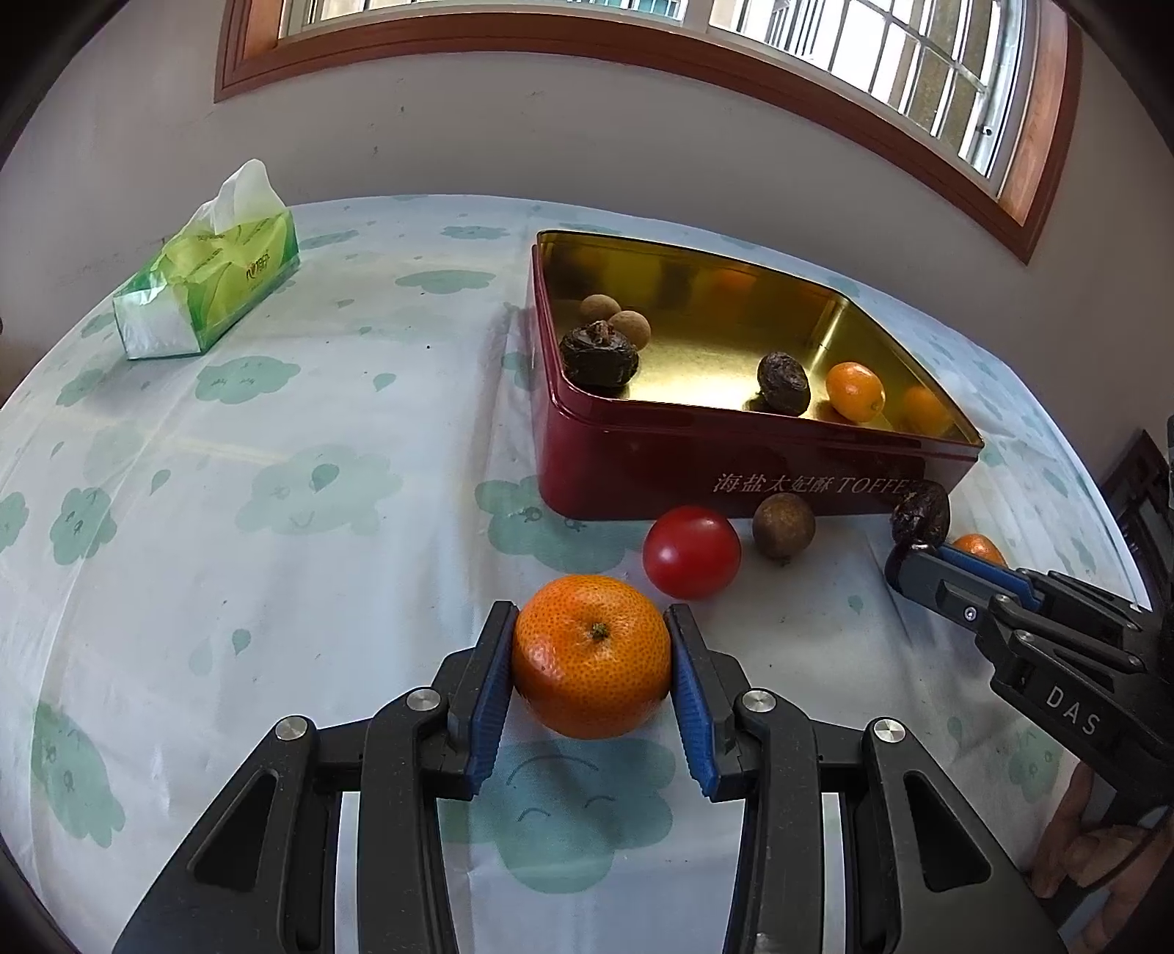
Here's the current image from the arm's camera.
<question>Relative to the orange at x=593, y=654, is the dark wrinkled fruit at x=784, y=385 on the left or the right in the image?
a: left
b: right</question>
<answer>b</answer>
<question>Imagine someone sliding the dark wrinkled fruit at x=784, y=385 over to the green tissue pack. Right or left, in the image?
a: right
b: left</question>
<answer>b</answer>
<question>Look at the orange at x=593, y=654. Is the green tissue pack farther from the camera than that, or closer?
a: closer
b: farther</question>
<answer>b</answer>
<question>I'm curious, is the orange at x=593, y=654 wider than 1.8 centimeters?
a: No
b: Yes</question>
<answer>b</answer>
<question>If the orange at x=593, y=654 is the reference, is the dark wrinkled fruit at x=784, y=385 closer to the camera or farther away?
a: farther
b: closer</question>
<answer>a</answer>
